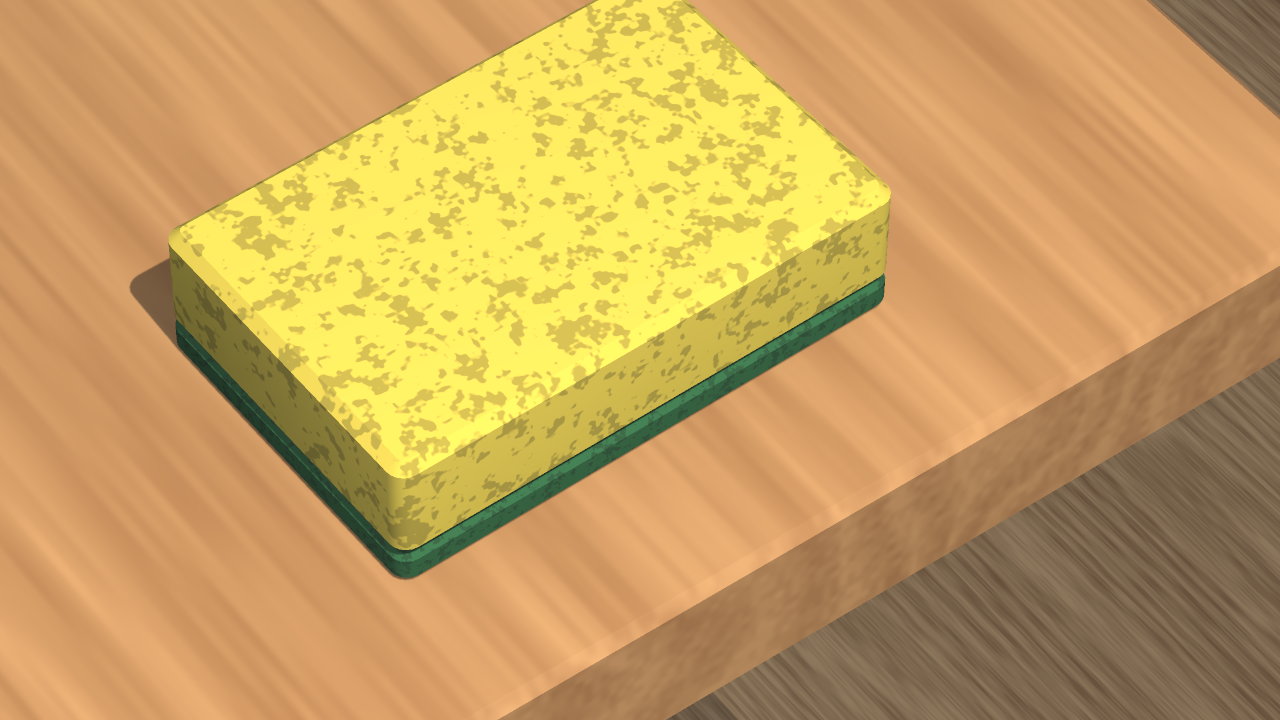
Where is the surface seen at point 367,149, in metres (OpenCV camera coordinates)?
(-0.044, -0.034, 0.872)

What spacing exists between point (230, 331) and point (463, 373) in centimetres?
4.1

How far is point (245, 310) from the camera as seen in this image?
2.789 feet

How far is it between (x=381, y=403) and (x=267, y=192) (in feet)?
0.16

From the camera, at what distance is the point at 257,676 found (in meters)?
0.84

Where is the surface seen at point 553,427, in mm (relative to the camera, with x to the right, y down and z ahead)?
(-14, 11, 847)

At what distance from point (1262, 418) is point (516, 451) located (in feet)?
3.72

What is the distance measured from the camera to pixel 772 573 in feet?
2.81

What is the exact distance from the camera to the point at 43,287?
88.9 centimetres

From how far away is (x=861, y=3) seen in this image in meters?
0.93

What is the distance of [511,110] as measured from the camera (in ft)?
2.88

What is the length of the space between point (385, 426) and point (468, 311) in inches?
1.06

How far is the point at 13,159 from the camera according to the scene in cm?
90.8

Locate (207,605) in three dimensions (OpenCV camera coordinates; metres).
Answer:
(-0.068, 0.039, 0.845)

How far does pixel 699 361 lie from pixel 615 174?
0.111 feet

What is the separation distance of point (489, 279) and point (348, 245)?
2.4 centimetres

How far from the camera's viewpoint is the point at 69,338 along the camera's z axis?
88.2 centimetres

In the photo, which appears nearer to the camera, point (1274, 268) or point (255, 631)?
point (255, 631)

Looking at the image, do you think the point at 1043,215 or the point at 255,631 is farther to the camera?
the point at 1043,215

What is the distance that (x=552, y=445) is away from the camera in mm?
850
